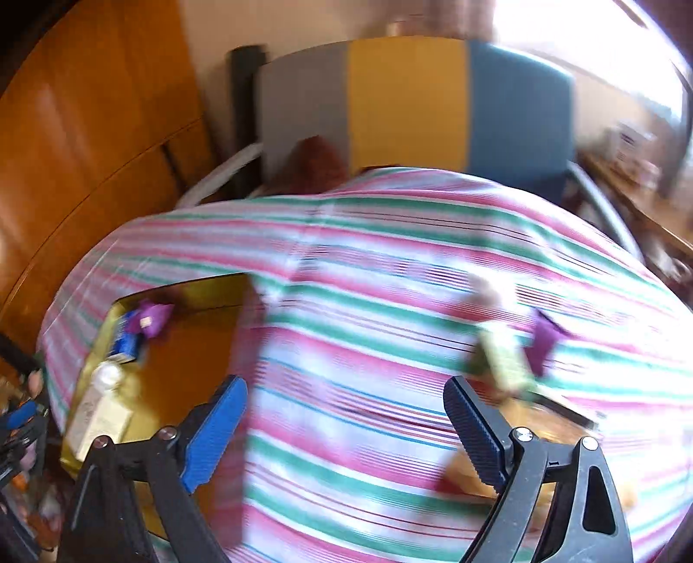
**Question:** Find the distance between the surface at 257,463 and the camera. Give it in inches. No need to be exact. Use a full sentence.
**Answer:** In this image, the depth of the surface at 257,463 is roughly 8 in.

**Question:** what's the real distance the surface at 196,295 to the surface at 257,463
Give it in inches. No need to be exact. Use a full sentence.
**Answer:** The Euclidean distance from the surface at 196,295 to the surface at 257,463 measures 8 in.

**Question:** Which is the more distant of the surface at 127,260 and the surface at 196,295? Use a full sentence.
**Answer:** Of the surface at 127,260 and the surface at 196,295, the camera is farther from the surface at 127,260.

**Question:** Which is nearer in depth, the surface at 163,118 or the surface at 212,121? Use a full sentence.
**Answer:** Looking at the surface at 163,118 and the surface at 212,121, what sits nearer the lens is the surface at 163,118.

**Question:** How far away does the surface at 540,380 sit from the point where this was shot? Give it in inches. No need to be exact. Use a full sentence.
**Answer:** The z-distance from the camera to the surface at 540,380 is 8 in.

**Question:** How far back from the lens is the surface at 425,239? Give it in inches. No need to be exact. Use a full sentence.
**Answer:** The camera is separated from the surface at 425,239 by 14 in.

